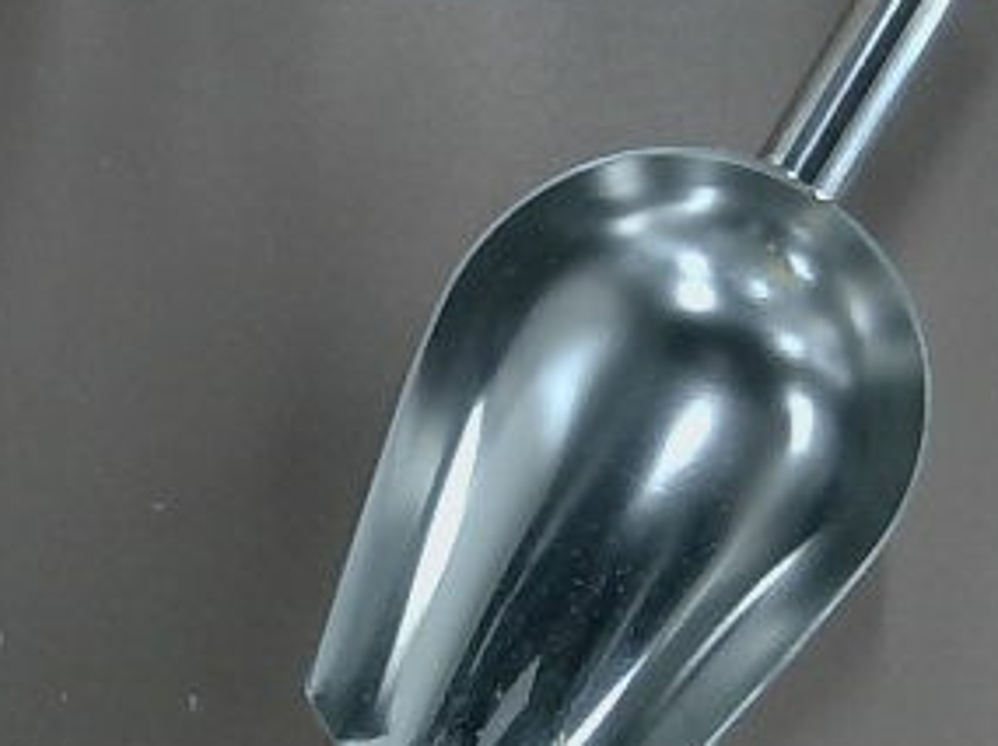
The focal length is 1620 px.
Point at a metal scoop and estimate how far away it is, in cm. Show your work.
Location: (653, 450)
Edge pixels: (527, 199), (926, 370)
Apparent size = sqrt((926 - 527)^2 + (370 - 199)^2) = 434 px
Actual size: about 8.2 cm
Distance from the camera = focal length * actual size / apparent size = 1620 * 8.2 / 434 = 30.6 cm
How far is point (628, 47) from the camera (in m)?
0.35
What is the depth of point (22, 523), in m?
0.35
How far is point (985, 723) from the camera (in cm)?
33.5
